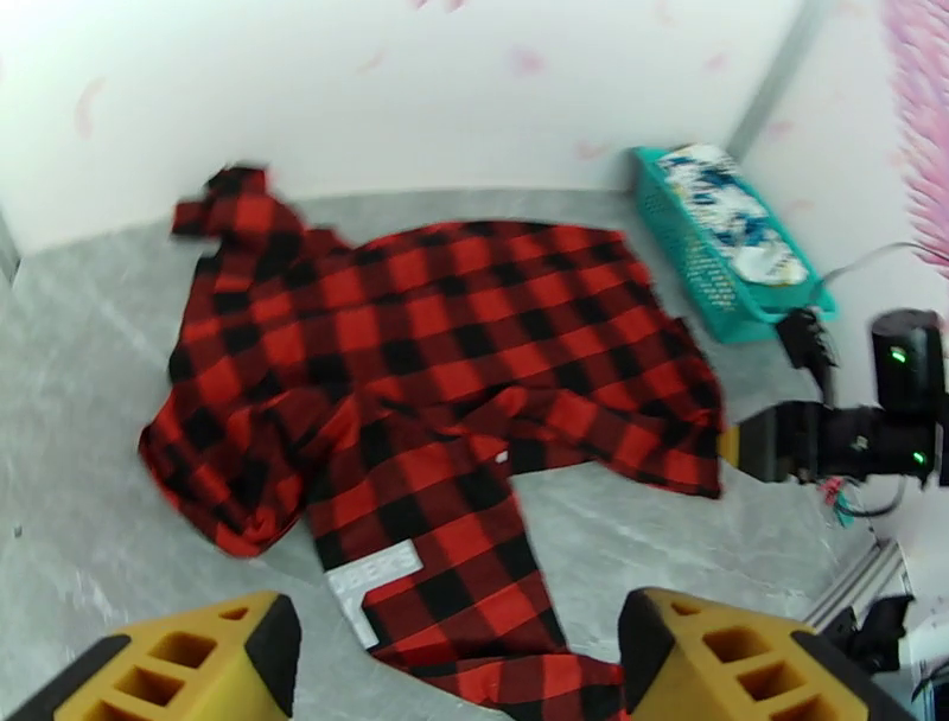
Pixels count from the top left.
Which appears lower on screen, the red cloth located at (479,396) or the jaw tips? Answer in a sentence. In the shot, the jaw tips appear lower than the red cloth located at (479,396).
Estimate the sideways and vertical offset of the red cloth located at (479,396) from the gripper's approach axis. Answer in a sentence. The gripper should go 18 mm right and 160 mm down.
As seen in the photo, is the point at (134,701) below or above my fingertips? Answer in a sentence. In the photo, the point at (134,701) is below the fingertips.
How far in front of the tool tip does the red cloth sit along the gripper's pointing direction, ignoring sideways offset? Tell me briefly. 361 mm forward.
